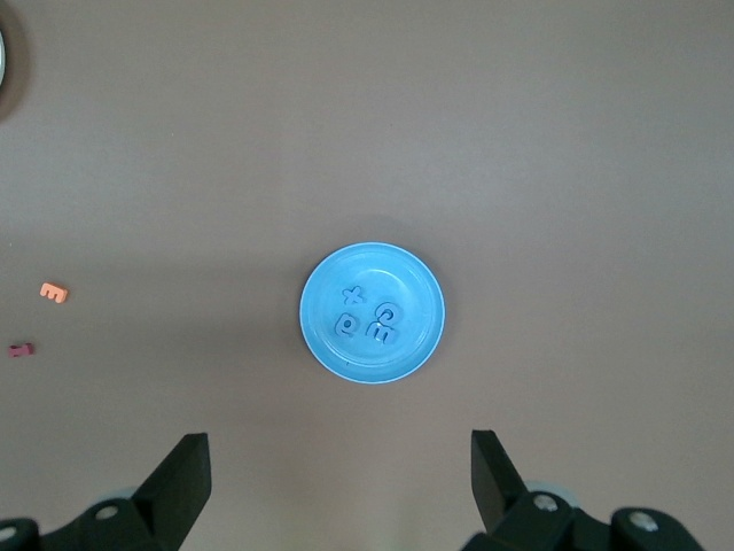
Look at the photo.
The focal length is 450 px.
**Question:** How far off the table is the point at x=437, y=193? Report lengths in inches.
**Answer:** 0 inches

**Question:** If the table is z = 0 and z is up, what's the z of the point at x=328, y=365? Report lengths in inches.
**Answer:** 1 inch

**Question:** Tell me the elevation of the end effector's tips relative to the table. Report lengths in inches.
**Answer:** 18 inches

